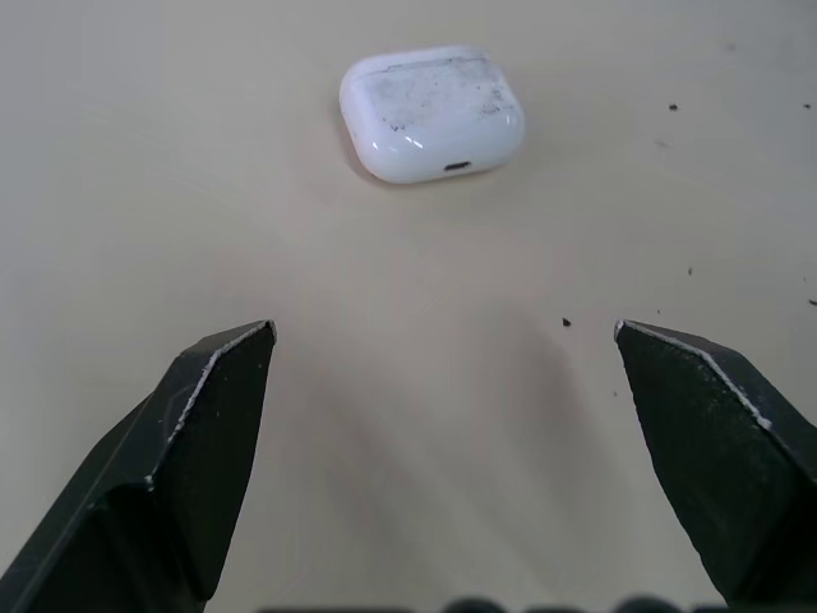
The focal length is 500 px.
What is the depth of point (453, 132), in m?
0.136
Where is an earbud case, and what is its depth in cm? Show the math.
Position in the image: (432, 113)
Endpoints: (347, 129), (515, 97)
Apparent span = sqrt((515 - 347)**2 + (129 - 97)**2) = 171 px
True span ~ 4.9 cm
Distance = focal length * true span / apparent span = 500 * 4.9 / 171 = 14.3 cm
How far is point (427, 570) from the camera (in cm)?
9.5
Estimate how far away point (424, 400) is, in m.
0.112
